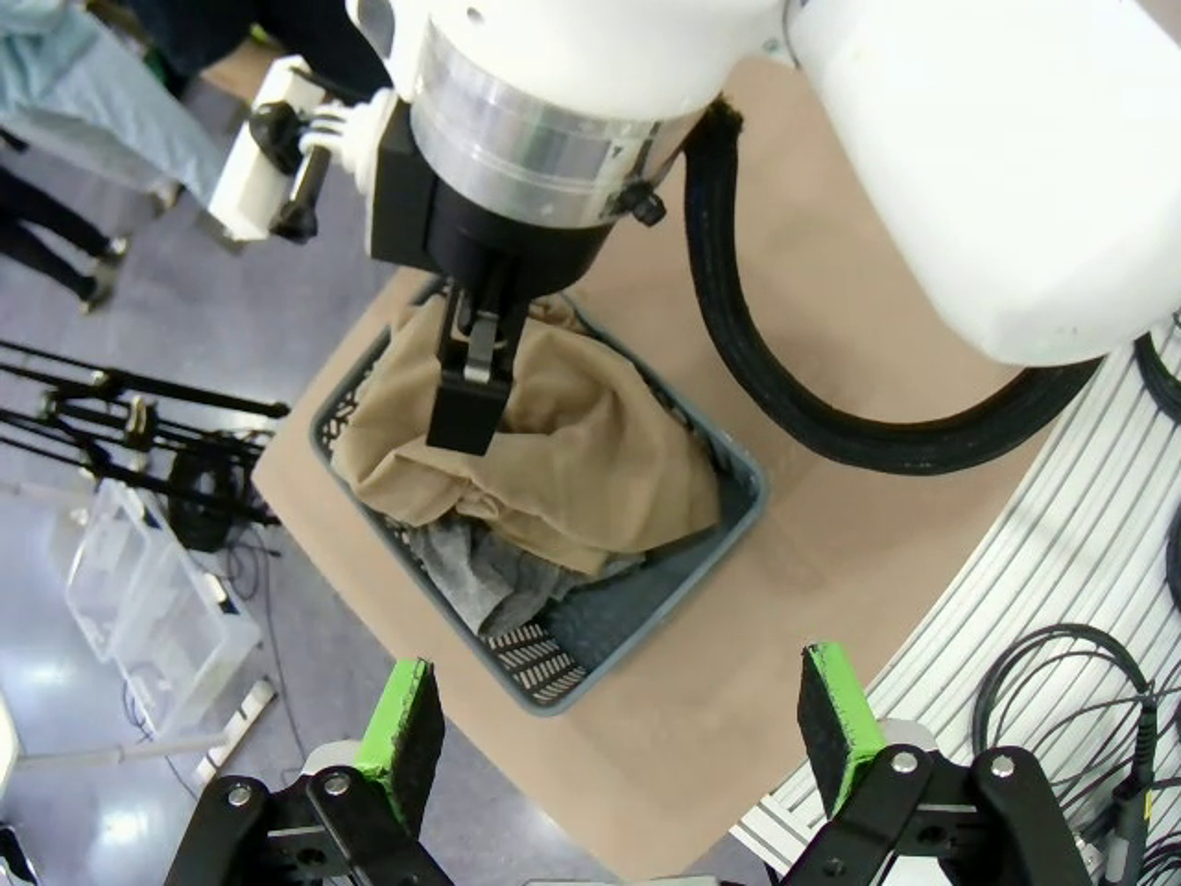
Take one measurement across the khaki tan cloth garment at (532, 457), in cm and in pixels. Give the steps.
True size ≈ 14.4 cm
Edge pixels: (510, 539), (569, 329)
Size in the image = √((569 − 510)² + (539 − 329)²) = 218 px
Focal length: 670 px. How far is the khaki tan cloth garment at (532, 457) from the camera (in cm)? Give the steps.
Depth = focal length × true size / size in the image = 670 × 14.4 / 218 = 44.3 cm
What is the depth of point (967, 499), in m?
0.479
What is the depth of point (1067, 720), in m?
0.521
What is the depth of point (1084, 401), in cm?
57.6
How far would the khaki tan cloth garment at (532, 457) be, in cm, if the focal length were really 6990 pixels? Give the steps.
Depth = focal length × true size / size in the image = 6990 × 14.4 / 218 = 461.7 cm
